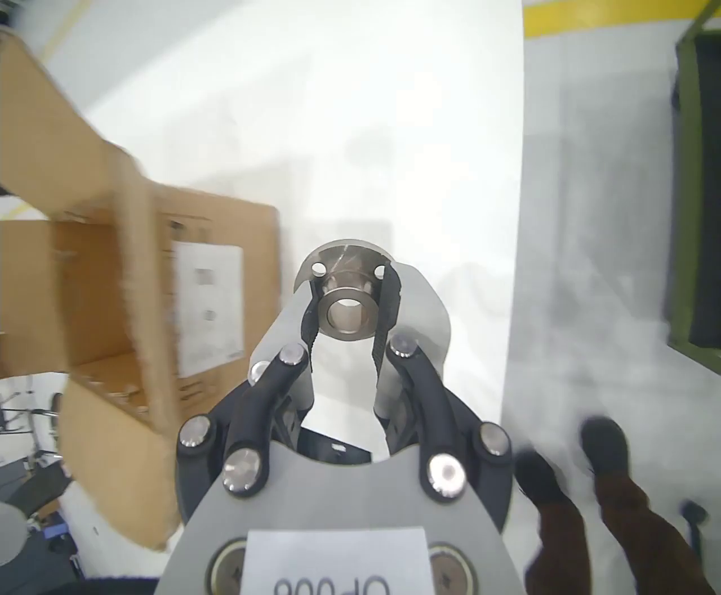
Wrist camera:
[request] Now determine: the spot at pixel (462, 262) or the spot at pixel (621, 274), which is farther from the camera?
[reply] The spot at pixel (621, 274).
[request] Now determine: the spot at pixel (338, 385) or the spot at pixel (68, 142), which is farther from the camera?
[reply] The spot at pixel (338, 385).
[request] What depth does the camera see the spot at pixel (641, 289) at?
[reply] Around 0.632 meters.
[request] Range to the spot at pixel (536, 54)?
[reply] Around 0.683 meters.
[request] Depth estimate for the spot at pixel (546, 500), please.
[reply] Around 0.679 meters.
